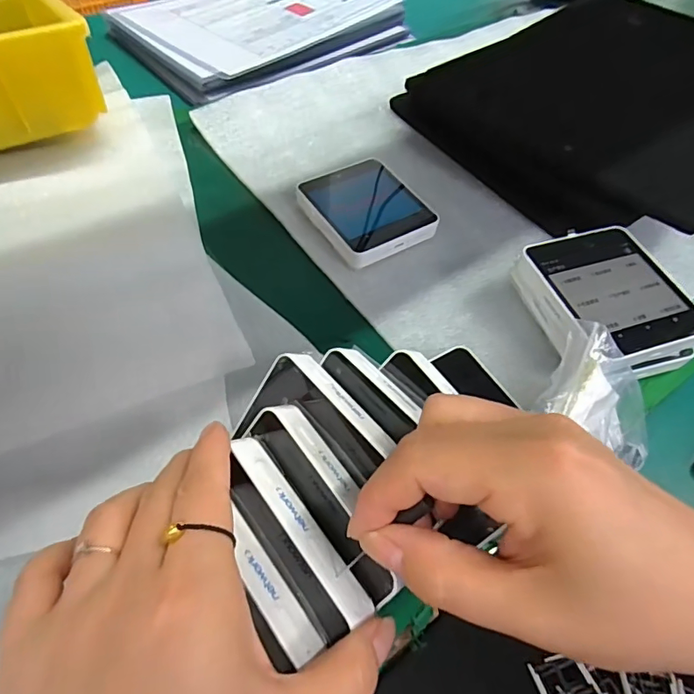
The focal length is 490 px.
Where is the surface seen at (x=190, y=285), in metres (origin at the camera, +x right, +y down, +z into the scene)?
(-0.110, -0.043, 0.346)

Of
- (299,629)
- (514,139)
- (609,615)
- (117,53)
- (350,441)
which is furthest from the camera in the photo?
(117,53)

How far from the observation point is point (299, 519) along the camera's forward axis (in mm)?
204

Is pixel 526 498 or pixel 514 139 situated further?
pixel 514 139

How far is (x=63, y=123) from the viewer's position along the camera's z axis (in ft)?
1.322

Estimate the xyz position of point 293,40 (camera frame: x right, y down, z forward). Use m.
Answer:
(-0.063, -0.360, 0.580)

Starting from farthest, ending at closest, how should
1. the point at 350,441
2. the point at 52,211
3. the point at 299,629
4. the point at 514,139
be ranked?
the point at 514,139 > the point at 52,211 > the point at 350,441 > the point at 299,629

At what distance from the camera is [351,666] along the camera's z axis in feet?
0.545

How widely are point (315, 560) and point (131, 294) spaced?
22.9cm

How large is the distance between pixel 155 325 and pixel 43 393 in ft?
0.248

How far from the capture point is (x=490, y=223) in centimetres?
42.3

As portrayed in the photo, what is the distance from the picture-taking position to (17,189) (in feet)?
1.233

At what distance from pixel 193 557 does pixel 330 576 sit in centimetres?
5.7

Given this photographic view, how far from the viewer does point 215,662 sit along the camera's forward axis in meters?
0.142

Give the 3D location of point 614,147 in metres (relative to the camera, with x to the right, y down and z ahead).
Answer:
(0.208, -0.155, 0.383)

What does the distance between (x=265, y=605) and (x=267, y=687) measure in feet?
0.115

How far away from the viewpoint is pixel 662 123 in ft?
1.266

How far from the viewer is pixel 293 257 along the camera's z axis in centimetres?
38.9

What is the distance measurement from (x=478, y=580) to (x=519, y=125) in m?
0.372

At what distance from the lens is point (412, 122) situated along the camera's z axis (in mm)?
495

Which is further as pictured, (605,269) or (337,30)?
(337,30)

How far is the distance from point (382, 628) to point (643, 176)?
1.169 feet

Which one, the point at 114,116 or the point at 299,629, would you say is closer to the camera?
the point at 299,629
